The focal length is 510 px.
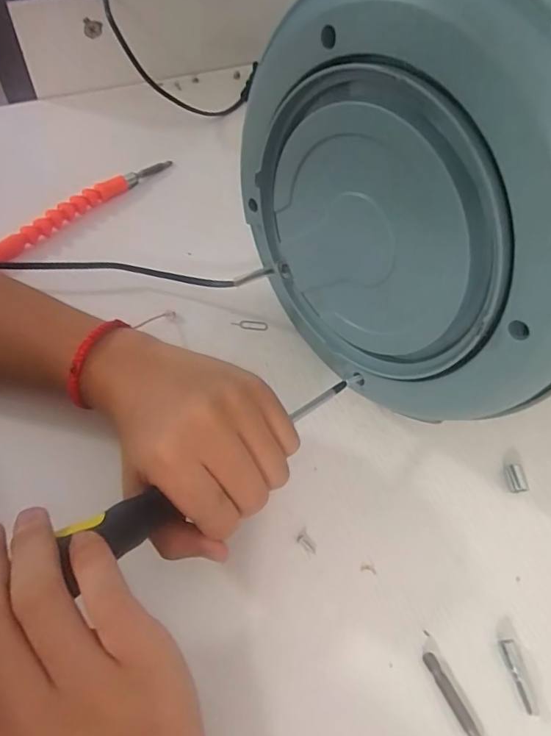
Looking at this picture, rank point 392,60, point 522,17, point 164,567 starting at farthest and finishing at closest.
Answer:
point 164,567 > point 392,60 > point 522,17

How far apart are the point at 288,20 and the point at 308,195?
0.089 meters

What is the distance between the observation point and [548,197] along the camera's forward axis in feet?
0.652

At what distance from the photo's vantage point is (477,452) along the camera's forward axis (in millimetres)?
361

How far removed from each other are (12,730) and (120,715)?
0.038 metres

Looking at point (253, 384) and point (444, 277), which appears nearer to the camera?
point (444, 277)

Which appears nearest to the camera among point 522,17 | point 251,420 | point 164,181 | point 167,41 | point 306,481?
point 522,17

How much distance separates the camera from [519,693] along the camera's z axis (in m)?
0.288

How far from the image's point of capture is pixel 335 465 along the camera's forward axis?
0.348m

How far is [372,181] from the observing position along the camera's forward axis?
254 mm

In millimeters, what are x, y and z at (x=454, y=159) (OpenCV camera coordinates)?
(79, -92, 222)

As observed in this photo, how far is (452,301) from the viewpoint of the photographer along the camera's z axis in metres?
0.244

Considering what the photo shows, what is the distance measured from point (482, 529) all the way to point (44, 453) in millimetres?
292

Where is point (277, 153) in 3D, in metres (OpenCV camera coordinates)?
(0.001, -0.128, 0.299)

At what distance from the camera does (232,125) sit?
53.3 cm

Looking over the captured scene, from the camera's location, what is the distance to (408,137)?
0.747 ft

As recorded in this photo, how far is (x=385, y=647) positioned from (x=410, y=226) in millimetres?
234

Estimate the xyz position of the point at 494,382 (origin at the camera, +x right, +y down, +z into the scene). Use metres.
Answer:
(0.113, 0.007, 0.262)

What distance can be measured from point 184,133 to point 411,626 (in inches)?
19.30

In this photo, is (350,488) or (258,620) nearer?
(258,620)

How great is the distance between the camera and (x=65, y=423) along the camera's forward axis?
34.4 centimetres

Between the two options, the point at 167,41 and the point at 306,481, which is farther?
the point at 167,41

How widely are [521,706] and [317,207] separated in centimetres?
30.2
